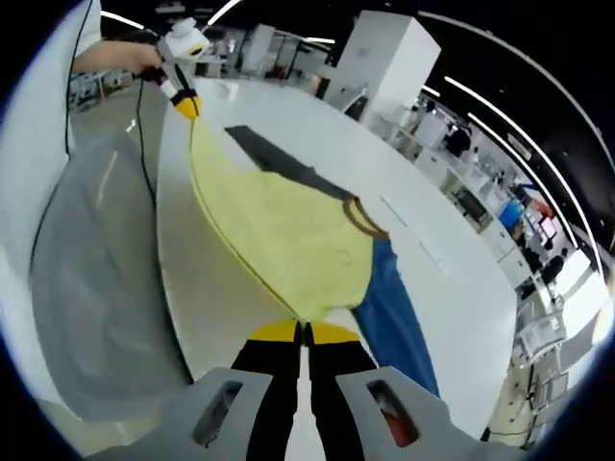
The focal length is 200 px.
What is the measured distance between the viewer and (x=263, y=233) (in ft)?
1.115

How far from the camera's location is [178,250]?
0.266 m

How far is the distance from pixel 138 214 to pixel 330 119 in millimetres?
1092

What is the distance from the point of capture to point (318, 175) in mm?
535

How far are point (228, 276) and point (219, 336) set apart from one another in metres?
0.089

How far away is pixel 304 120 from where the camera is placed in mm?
870

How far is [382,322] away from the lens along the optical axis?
0.965 feet

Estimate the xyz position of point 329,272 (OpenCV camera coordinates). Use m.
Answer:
(0.042, 0.069, 0.331)

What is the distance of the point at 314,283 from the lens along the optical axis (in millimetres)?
306

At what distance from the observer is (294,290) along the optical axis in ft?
0.941

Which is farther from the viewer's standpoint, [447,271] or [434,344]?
[447,271]

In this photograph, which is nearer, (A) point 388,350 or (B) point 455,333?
(A) point 388,350

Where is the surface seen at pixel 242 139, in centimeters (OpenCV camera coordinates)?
(-18.2, -27.2, 54.8)

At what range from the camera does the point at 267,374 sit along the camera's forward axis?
0.061 metres

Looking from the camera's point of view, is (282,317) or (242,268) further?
(242,268)

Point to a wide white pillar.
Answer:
[389,58]

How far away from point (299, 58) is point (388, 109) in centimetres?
404.0

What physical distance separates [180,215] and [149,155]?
255mm
